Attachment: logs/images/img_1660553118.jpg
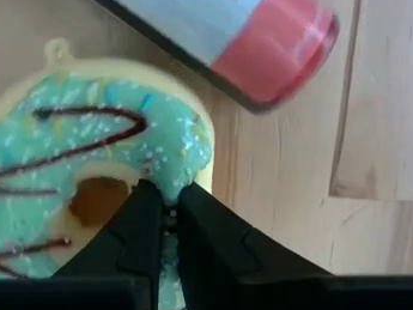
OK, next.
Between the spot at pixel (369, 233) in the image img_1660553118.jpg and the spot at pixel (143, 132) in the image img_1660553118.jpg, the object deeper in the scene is the spot at pixel (369, 233) in the image img_1660553118.jpg.
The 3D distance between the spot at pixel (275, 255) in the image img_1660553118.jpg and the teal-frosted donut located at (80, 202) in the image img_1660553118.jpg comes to 5.4 cm.
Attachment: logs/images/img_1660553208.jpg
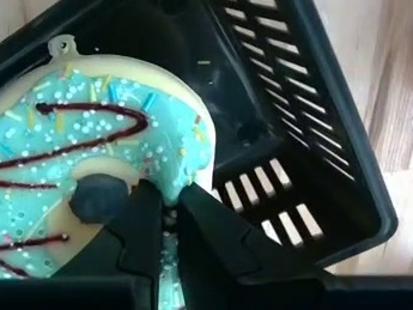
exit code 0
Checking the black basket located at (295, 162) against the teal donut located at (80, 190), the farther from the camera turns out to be the black basket.
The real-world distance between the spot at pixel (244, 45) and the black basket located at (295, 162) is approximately 4.9 cm.
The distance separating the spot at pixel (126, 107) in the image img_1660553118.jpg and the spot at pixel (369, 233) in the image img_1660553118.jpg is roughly 9.8 cm.
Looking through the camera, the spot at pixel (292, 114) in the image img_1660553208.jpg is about 13.4 cm away.
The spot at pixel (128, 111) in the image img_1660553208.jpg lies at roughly 9.0 cm from the camera.
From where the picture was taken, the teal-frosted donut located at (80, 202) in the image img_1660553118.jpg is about 9.9 cm away.
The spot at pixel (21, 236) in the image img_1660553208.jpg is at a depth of 9.3 cm.
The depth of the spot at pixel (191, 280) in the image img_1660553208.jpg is 8.5 cm.
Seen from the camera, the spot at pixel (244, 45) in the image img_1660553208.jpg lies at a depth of 13.1 cm.
